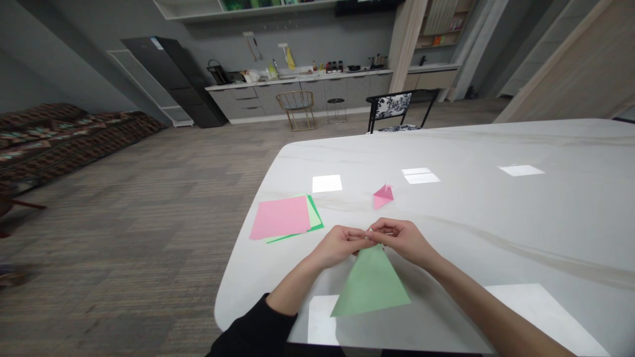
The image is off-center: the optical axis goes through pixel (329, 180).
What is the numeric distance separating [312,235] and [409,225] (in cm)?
22.3

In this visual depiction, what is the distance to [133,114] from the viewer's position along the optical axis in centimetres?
328.6

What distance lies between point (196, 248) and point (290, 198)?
1184 mm

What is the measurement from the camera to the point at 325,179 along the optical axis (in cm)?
55.2

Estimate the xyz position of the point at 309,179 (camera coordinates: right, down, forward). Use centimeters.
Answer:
(-6.9, -0.4, 55.6)

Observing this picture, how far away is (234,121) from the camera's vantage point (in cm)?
332.8

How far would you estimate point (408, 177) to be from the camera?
2.963 m

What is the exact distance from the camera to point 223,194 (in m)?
1.579

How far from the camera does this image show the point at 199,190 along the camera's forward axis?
1636 millimetres

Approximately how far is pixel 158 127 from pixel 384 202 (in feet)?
16.675

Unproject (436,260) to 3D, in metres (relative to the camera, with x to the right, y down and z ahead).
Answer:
(0.161, 0.160, 0.237)

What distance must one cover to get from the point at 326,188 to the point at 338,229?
0.811 feet

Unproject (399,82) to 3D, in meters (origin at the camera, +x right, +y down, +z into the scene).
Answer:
(1.152, -2.135, 2.592)

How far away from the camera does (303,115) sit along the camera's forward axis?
256.3cm

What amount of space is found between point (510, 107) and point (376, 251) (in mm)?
3015

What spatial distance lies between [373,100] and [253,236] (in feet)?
4.321

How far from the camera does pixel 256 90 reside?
9.215 feet

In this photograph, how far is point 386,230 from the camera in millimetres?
318
